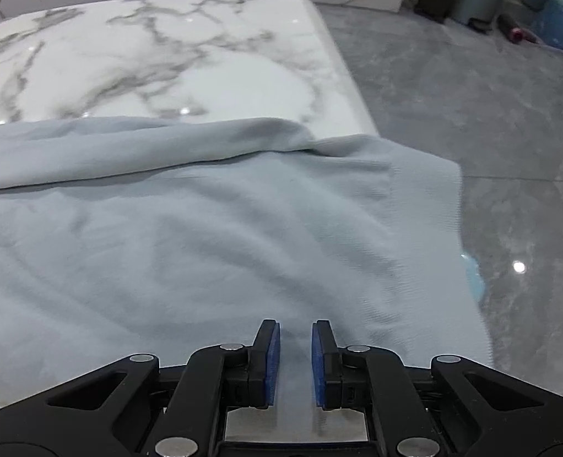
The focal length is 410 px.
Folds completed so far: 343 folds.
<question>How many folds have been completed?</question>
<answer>343 folds have been completed.</answer>
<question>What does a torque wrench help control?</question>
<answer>How tightly a bolt is turned</answer>
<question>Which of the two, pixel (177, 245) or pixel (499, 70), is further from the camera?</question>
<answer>pixel (499, 70)</answer>
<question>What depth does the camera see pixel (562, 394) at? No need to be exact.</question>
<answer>approximately 567 mm</answer>
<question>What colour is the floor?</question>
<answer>Grey</answer>
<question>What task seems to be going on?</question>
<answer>Folding or spreading cloth</answer>
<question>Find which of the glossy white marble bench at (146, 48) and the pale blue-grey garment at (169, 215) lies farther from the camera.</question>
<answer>the glossy white marble bench</answer>
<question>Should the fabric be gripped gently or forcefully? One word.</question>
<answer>Gently</answer>
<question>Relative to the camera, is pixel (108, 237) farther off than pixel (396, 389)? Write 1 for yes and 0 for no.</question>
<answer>1</answer>
